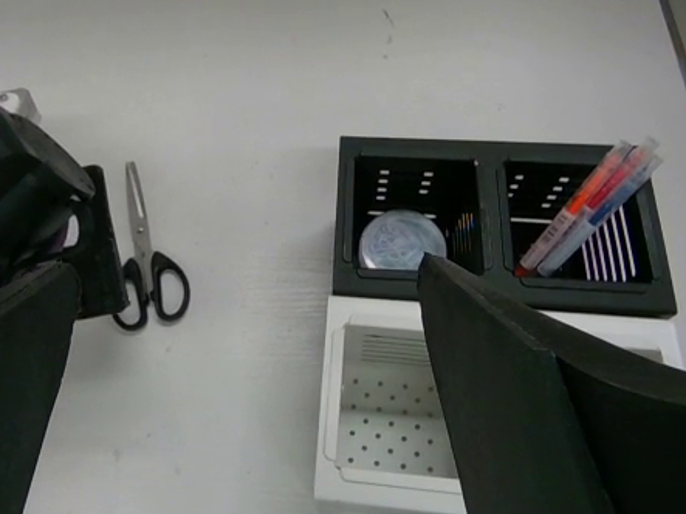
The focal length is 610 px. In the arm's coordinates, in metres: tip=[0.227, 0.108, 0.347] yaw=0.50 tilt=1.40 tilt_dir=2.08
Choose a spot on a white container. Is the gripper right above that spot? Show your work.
White container: pixel (383, 445)
Going straight down, the gripper lands at: (313, 451)
Error right in the picture ≈ 0.048 m
Error up in the picture ≈ 0.001 m
Picture right, in the arm's axes = (cos(yaw), sin(yaw)) = (cos(0.50), sin(0.50)) = (0.878, 0.479)
Picture up, in the arm's axes = (-sin(yaw), cos(yaw)) = (-0.479, 0.878)
Move = error right × picture right + error up × picture up = 0.048 × (0.878, 0.479) + 0.001 × (-0.479, 0.878) = (0.042, 0.024) m
Goal = tip + move = (0.227, 0.108) + (0.042, 0.024) = (0.269, 0.132) m
Length of the move = √(0.042² + 0.024²) = 0.048 m
Lined up (within 0.02 m)? 0.048 ≥ 0.02, so no
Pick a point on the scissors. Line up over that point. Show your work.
Scissors: pixel (149, 265)
Going straight down, the gripper lands at: (313, 451)
Error right in the picture ≈ -0.128 m
Error up in the picture ≈ 0.146 m
Picture right, in the arm's axes = (cos(yaw), sin(yaw)) = (cos(0.50), sin(0.50)) = (0.878, 0.479)
Picture up, in the arm's axes = (-sin(yaw), cos(yaw)) = (-0.479, 0.878)
Move = error right × picture right + error up × picture up = -0.128 × (0.878, 0.479) + 0.146 × (-0.479, 0.878) = (-0.182, 0.067) m
Goal = tip + move = (0.227, 0.108) + (-0.182, 0.067) = (0.045, 0.175) m
Length of the move = √((-0.182)² + 0.067²) = 0.194 m
Lined up before moving (within 0.02 m)? 0.194 ≥ 0.02, so no
